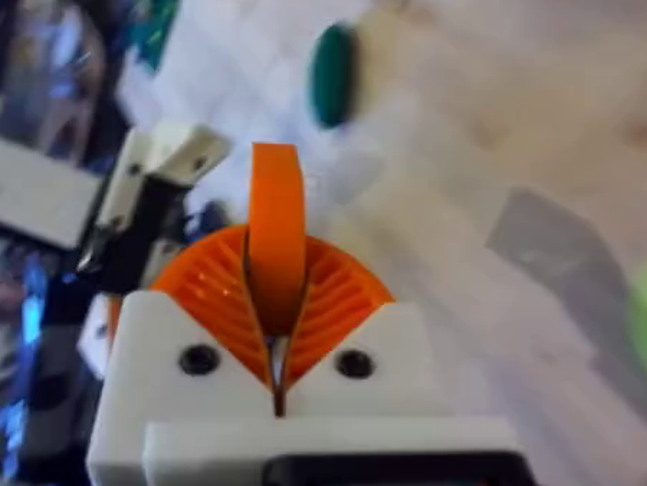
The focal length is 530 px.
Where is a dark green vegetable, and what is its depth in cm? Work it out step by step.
Position in the image: (334, 72)
Edges: (334, 23), (334, 127)
Span in the image = 127 - 23 = 104 px
Real span: about 8.8 cm
Depth = focal length * real span / span in the image = 530 * 8.8 / 104 = 44.8 cm
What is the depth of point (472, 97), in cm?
34.9
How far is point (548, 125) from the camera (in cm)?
30.4
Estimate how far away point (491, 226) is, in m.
0.328
